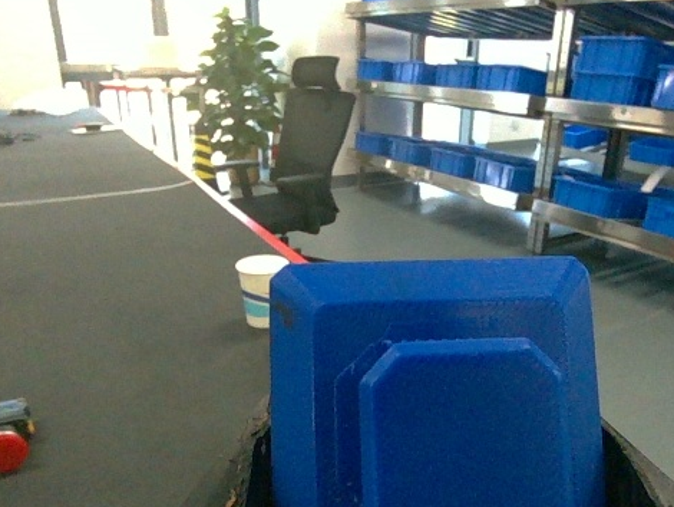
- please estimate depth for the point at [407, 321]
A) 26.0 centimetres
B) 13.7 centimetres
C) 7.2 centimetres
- C)
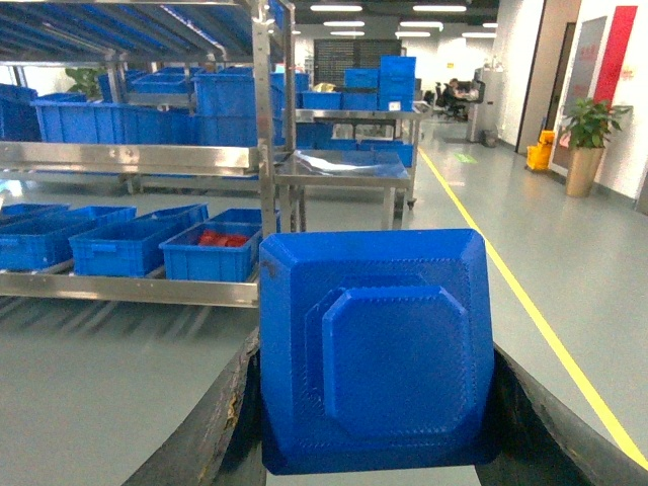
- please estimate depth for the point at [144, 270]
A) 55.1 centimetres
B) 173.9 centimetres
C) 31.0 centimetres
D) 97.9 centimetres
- B)
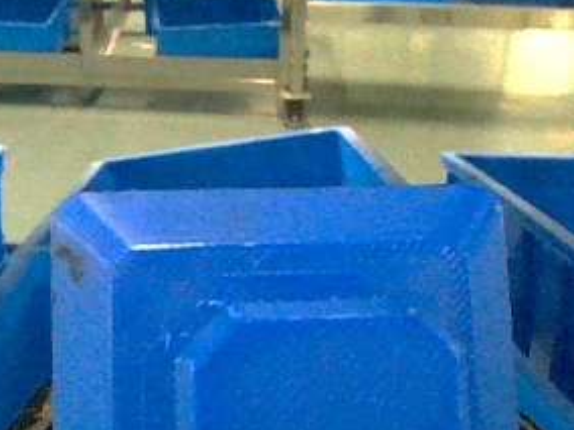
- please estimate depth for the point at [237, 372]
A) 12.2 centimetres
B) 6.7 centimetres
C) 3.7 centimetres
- B)
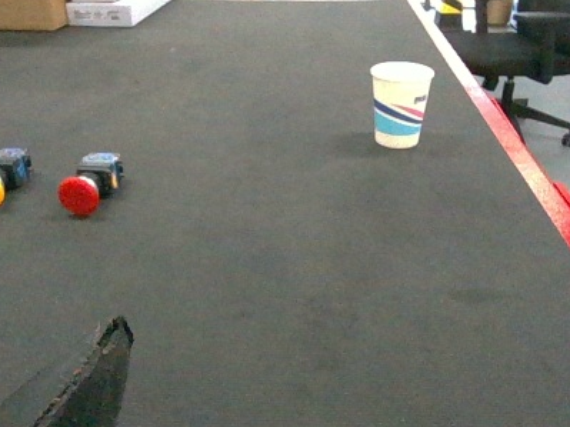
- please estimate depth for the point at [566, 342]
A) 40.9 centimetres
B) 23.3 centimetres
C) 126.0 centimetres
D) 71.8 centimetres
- A)
